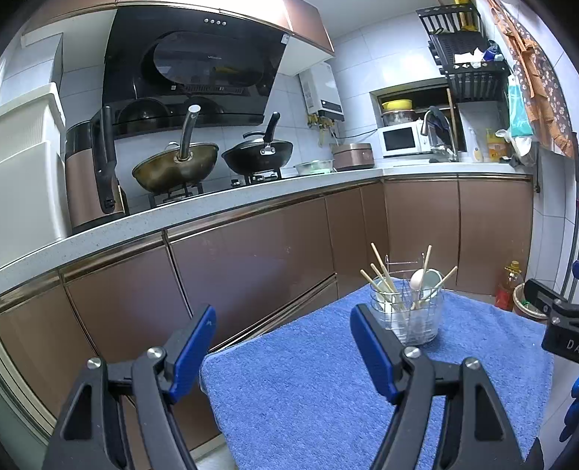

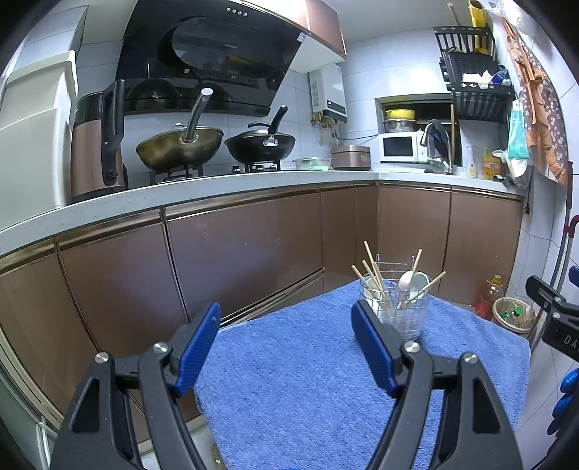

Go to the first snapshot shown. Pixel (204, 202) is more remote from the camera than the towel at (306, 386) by 16 centimetres.
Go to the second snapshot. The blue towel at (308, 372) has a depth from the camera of 34 centimetres.
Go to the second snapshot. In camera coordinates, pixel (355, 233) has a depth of 104 centimetres.
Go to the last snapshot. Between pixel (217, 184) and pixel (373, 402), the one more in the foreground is pixel (373, 402).
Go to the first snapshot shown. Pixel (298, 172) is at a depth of 133 centimetres.
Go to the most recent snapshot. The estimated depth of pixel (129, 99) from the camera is 62 centimetres.
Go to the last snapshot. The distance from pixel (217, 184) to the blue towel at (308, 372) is 44 centimetres.
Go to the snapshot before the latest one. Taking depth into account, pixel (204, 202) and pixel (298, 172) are 93 centimetres apart.
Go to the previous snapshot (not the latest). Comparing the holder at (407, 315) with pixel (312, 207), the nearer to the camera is the holder at (407, 315).
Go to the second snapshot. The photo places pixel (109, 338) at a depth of 33 centimetres.
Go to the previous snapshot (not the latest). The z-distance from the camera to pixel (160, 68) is 54 centimetres.
